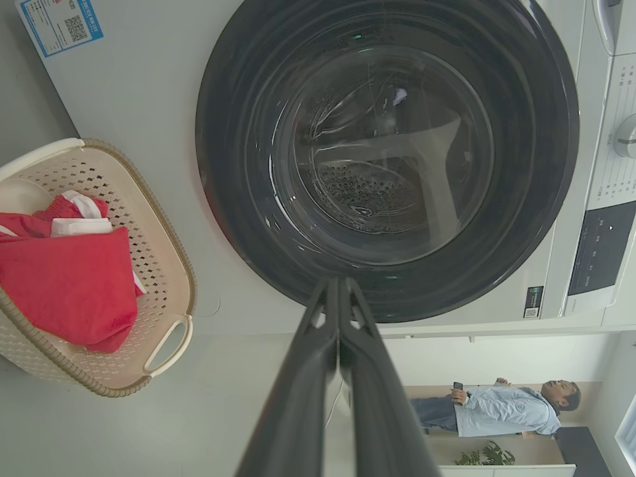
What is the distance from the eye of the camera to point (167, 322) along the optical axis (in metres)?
0.439

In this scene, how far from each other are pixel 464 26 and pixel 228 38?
0.680ft

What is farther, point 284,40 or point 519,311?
point 519,311

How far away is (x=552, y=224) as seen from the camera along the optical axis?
33.0 centimetres

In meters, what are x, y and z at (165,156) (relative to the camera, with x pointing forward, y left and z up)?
(0.365, 0.165, 0.090)

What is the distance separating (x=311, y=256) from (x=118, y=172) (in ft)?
0.770

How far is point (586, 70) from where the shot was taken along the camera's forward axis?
0.860ft

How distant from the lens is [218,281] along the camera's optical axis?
0.458m

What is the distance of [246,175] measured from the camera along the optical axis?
36.8cm

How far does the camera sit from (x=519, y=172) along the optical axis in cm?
31.6

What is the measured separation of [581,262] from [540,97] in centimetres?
21.9

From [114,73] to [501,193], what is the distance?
1.349 ft

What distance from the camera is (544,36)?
25.0 cm

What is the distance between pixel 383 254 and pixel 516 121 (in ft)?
0.683

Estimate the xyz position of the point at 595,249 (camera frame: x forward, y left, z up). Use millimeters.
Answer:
(357, -330, -14)

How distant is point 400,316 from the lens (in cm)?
41.1

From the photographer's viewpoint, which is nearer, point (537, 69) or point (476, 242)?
point (537, 69)

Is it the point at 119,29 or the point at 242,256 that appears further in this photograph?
the point at 242,256

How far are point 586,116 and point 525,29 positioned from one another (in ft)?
0.346

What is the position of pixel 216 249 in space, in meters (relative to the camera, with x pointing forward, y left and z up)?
(0.428, 0.128, -0.015)

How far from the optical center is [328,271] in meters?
0.427
